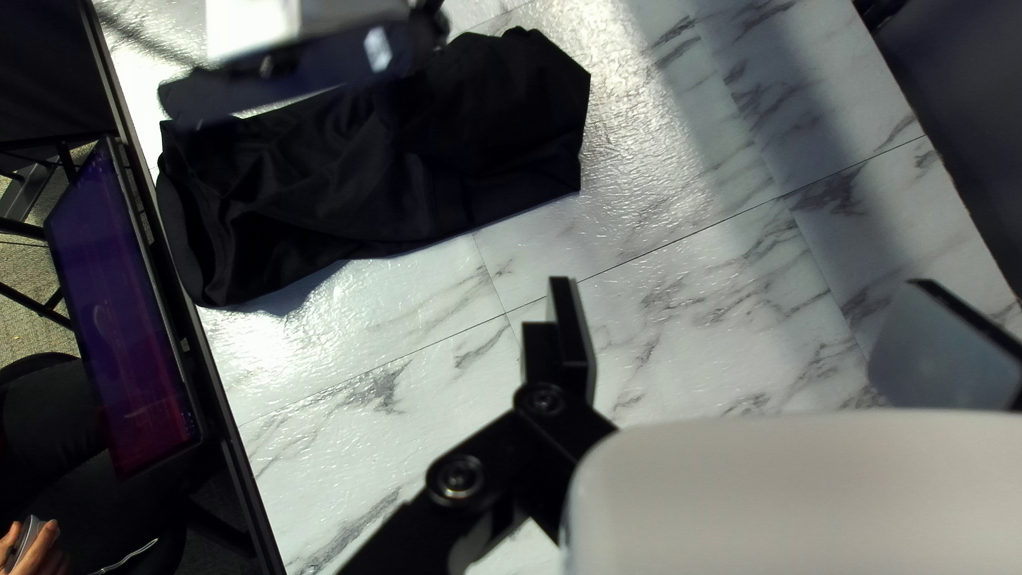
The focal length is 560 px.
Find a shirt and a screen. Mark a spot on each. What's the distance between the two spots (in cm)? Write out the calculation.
Shirt: at (395, 181), depth ≈ 57.2 cm
Screen: at (122, 309), depth ≈ 63.7 cm
Difference in the image plane ≈ 34.8 cm
Depth difference = 63.7 - 57.2 = 6.5 cm
Total distance = sqrt(difference in the image plane^2 + depth difference^2) = sqrt(34.8^2 + 6.5^2) = 35.4 cm
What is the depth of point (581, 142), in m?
0.591
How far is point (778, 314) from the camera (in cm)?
55.8
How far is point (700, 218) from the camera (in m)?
0.575
